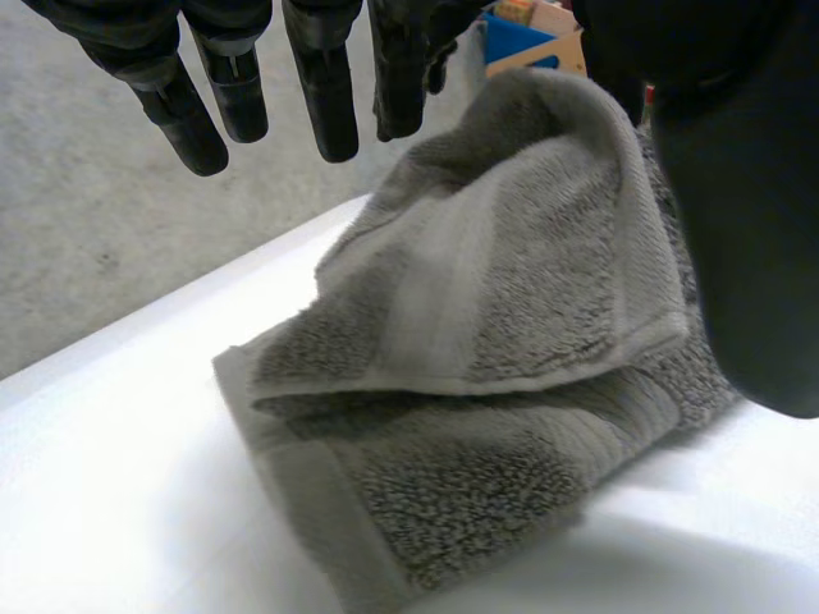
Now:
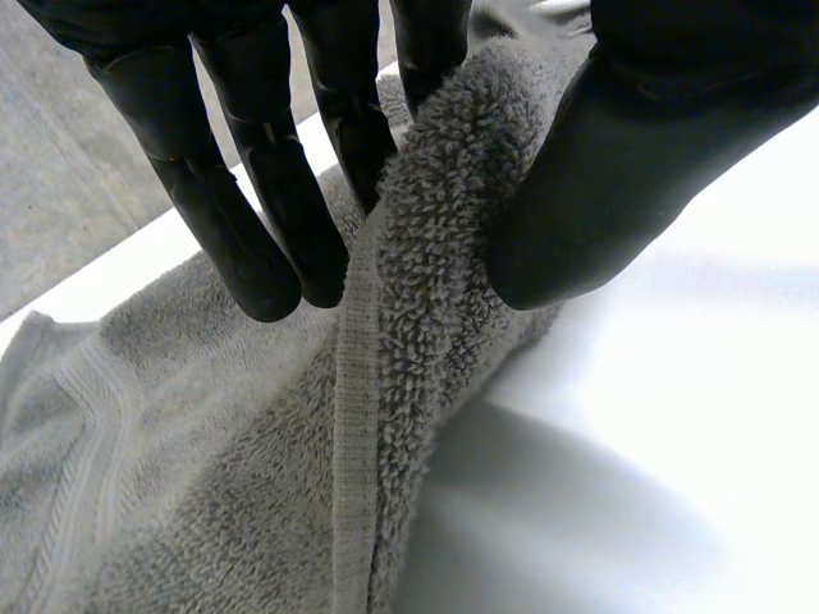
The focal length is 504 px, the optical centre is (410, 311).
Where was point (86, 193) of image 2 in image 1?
out of view
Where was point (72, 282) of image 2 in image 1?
out of view
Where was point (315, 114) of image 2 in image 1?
[215, 270]
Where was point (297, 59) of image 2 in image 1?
[200, 213]
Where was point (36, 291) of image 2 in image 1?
out of view
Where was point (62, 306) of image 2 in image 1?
out of view
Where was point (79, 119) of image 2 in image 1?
out of view
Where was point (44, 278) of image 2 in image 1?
out of view
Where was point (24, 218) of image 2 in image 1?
out of view
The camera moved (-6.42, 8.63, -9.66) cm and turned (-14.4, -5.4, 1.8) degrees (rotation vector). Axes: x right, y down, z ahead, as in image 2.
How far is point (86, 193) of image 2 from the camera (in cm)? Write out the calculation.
In image 1: out of view, so can't triangulate
Depth ≈ 62.2 cm
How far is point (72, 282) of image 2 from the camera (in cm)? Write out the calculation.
In image 1: out of view, so can't triangulate
Depth ≈ 60.1 cm
